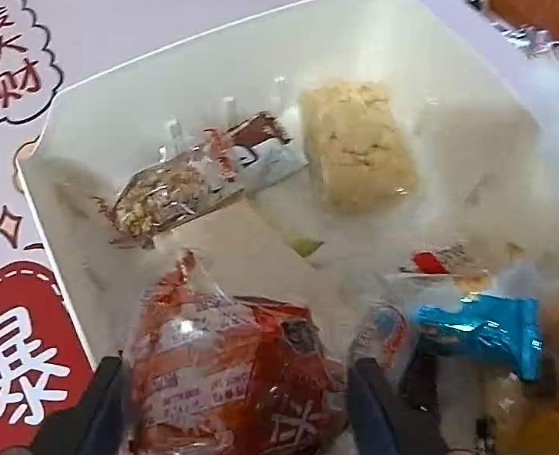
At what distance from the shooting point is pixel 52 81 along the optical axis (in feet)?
1.075

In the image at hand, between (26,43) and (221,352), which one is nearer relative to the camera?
(221,352)

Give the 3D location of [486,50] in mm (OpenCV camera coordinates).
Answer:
(187, -158, 373)

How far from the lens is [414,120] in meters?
0.308

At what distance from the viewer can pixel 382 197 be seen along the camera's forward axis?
266 millimetres

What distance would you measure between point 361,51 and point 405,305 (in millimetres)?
190

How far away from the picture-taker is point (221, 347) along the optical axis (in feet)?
0.304

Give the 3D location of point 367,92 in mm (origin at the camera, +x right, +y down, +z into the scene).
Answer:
(57, -86, 291)

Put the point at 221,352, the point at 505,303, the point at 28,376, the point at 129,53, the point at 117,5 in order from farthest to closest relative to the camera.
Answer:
the point at 117,5 → the point at 129,53 → the point at 28,376 → the point at 505,303 → the point at 221,352

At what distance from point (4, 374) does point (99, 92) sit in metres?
0.163

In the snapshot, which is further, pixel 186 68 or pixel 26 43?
pixel 26 43

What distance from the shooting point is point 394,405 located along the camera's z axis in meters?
0.093

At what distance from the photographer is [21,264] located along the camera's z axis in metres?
0.255

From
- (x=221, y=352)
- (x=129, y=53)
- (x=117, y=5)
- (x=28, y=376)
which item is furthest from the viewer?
(x=117, y=5)

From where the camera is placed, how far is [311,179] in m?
0.278

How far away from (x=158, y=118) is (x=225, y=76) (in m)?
0.045

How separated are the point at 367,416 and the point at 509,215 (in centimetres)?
21.2

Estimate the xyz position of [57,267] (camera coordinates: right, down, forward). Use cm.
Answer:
(-8.2, 1.4, 16.2)

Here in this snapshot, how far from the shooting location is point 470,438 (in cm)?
17.0

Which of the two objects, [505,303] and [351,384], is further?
[505,303]

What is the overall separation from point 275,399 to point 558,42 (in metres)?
1.800

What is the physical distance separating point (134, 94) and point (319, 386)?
0.624ft

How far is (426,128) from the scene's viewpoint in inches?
11.83
